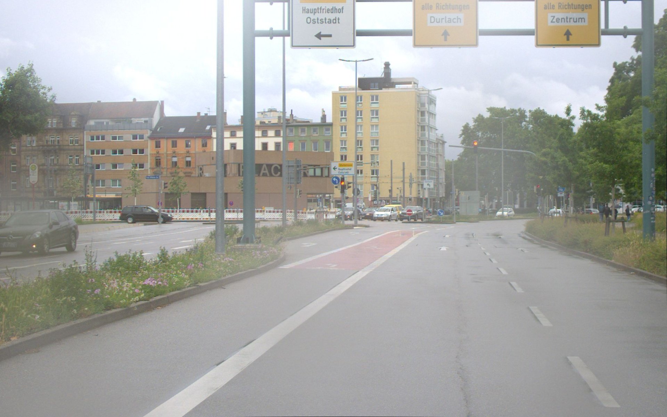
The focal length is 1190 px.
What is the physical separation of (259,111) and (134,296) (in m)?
17.7

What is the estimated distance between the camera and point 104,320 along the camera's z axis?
516 inches

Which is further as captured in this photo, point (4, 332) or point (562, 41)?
point (562, 41)

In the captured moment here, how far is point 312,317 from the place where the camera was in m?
15.0

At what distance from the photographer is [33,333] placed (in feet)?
37.1

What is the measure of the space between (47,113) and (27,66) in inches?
129

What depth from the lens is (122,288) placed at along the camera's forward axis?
50.7ft

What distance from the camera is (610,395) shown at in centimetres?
951

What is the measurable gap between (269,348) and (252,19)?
69.5 ft

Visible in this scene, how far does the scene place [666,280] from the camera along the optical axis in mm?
24589

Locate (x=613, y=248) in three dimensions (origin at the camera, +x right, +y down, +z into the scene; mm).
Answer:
(8197, 1265, 34560)

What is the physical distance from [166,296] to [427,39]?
1688cm

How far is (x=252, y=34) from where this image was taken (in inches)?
1258

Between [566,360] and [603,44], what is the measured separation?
21470 millimetres

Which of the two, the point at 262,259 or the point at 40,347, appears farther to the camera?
the point at 262,259

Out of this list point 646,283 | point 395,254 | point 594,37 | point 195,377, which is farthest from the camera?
point 395,254

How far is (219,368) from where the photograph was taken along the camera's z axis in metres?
10.4

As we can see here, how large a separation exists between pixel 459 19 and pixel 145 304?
61.4 feet

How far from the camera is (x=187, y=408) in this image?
27.4 feet

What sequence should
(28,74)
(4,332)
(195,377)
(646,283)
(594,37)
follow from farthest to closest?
(28,74), (594,37), (646,283), (4,332), (195,377)

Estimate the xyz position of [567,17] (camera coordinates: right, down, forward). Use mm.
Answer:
(6278, -4917, 31627)

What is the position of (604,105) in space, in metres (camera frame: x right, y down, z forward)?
(8.83, -3.19, 38.49)

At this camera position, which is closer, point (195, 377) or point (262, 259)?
point (195, 377)
